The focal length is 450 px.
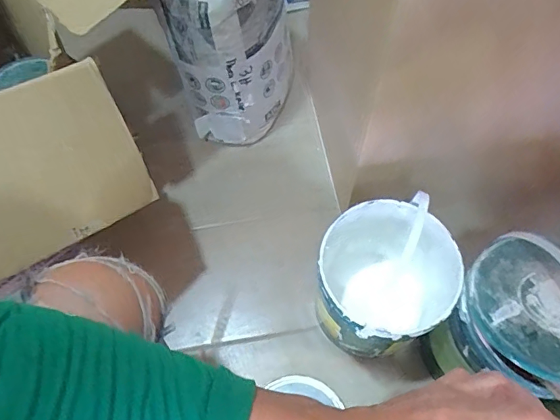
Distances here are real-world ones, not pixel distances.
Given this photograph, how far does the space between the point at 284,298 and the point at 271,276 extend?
4.1 cm

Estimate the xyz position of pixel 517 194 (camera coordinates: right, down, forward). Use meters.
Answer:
(0.398, -0.025, 0.759)

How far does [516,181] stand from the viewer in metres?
0.740

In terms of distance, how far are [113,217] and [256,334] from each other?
1.022 ft

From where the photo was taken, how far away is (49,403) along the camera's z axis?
0.275 metres

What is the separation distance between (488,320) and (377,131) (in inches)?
9.98

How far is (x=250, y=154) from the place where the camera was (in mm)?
863

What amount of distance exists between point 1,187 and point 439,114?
0.517 m

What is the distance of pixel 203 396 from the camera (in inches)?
11.41

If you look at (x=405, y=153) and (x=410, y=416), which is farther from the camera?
(x=405, y=153)

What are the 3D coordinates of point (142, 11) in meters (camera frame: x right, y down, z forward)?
(-0.306, -0.441, 1.004)

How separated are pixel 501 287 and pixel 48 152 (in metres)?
0.511

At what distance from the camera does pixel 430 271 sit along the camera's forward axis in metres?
0.622

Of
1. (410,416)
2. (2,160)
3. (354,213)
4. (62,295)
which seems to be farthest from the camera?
(354,213)

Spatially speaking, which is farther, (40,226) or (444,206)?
(444,206)

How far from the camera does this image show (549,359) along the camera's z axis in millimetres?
444

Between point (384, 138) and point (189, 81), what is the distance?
13.91 inches

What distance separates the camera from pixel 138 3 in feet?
3.229

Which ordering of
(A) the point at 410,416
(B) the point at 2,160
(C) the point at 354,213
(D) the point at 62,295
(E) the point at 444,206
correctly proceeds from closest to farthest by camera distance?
(A) the point at 410,416 < (D) the point at 62,295 < (B) the point at 2,160 < (C) the point at 354,213 < (E) the point at 444,206

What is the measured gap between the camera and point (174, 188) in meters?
0.839

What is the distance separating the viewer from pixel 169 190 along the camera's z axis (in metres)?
0.835

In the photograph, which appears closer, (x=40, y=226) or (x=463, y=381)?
(x=463, y=381)

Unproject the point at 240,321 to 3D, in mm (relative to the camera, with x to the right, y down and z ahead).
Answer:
(-63, 177, 715)
